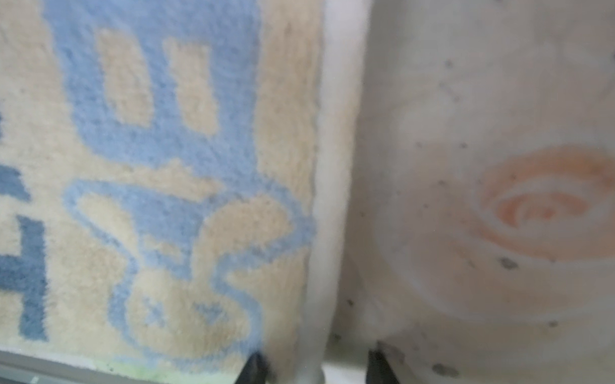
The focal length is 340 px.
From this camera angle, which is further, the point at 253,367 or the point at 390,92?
the point at 253,367

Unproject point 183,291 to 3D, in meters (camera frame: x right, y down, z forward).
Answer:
(-0.034, 0.025, 0.094)

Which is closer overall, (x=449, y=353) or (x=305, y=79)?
(x=305, y=79)

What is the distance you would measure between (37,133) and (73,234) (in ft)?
0.089

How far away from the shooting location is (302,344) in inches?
3.76

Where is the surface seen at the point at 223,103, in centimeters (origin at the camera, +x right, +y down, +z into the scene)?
(-1.6, -1.6, 6.4)

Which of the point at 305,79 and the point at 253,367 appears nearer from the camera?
the point at 305,79

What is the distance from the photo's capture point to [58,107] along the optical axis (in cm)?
7.2

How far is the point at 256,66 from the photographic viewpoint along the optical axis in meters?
0.060

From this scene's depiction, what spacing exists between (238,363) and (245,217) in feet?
0.165

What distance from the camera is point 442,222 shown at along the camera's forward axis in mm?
70

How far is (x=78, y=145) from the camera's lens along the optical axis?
2.98 inches

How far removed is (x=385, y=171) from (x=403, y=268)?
0.024 metres

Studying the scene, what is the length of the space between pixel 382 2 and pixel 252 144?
0.110ft

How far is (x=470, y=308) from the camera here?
79 mm

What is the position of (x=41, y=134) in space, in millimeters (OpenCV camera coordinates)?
(-59, -12, 77)

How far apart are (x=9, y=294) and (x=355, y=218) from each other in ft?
0.386

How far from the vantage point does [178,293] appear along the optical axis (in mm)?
95

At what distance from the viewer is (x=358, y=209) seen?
0.073 metres

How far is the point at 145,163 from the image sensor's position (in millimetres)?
75
